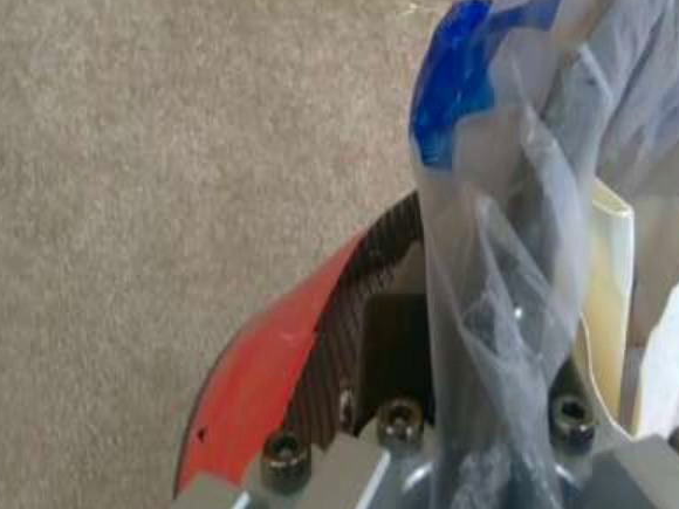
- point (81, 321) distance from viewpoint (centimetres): 42
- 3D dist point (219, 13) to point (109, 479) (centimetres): 31
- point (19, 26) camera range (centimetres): 46
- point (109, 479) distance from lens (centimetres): 40
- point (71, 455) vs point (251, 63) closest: point (71, 455)
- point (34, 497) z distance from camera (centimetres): 38
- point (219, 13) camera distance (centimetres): 53
